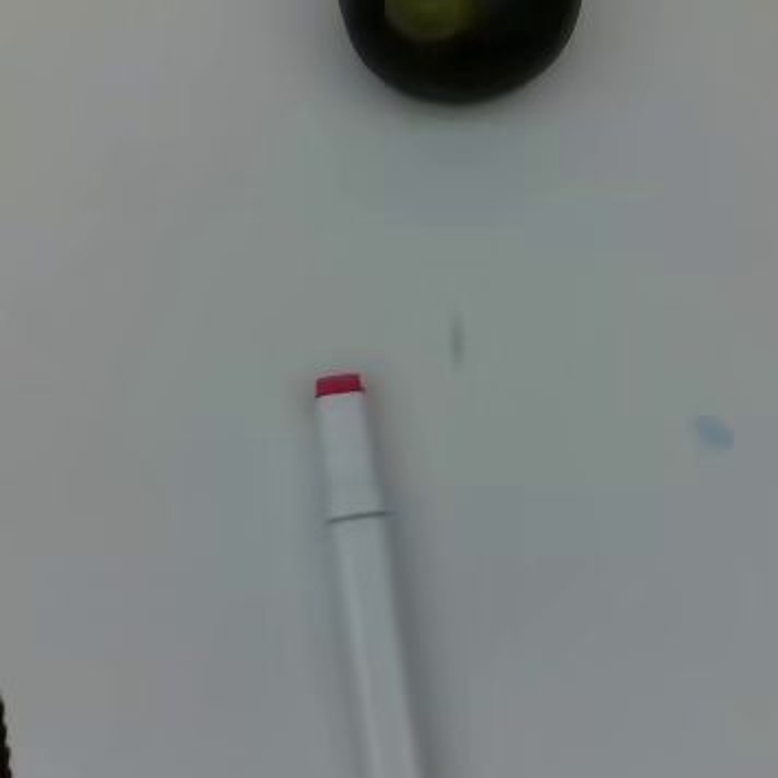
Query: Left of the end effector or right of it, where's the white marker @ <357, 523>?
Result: Left
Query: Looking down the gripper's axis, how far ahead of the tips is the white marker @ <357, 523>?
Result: Roughly 0.159 meters
